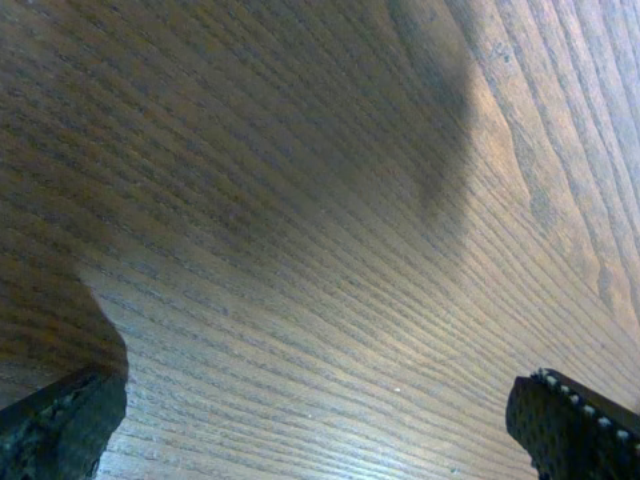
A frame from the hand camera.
Operator: is the spot at [558, 427] closer than 200 millimetres to the camera
Return a boolean.
Robot: true
Operator: Estimate the distance between the camera and the spot at [15, 82]. I need it in mm.
Robot: Looks like 75 millimetres.
Operator: Is the spot at [87, 239] farther from the camera than the spot at [367, 370], or is it the other way around?
Robot: The spot at [367, 370] is the farther one.
Operator: Using depth, how far is the spot at [172, 54] from the spot at [15, 82]? I need it in mm.
Robot: I'd say 28 millimetres.
Operator: Let me check the distance from the spot at [558, 427] to the spot at [3, 108]. I need it in mm.
Robot: Approximately 119 millimetres.
